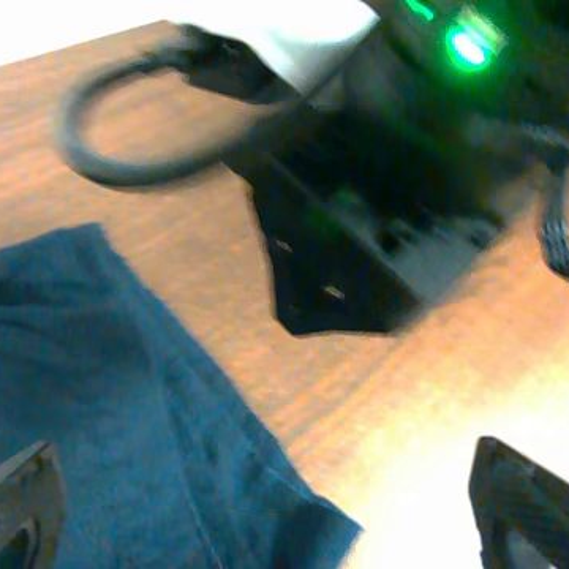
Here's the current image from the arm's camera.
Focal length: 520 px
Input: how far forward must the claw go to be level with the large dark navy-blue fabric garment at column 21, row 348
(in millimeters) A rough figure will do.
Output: 167 millimetres
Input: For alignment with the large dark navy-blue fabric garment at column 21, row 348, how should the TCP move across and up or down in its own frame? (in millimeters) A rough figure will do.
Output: Left: 137 millimetres / down: 83 millimetres
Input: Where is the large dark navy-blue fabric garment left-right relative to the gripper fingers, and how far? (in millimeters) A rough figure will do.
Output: Left: 137 millimetres
